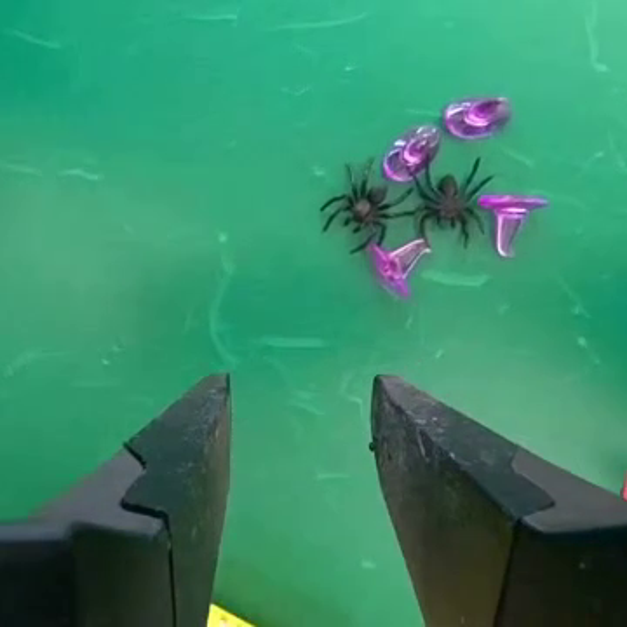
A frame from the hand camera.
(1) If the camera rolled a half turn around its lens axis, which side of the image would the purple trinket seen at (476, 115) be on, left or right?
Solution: left
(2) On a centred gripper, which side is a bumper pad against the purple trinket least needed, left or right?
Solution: left
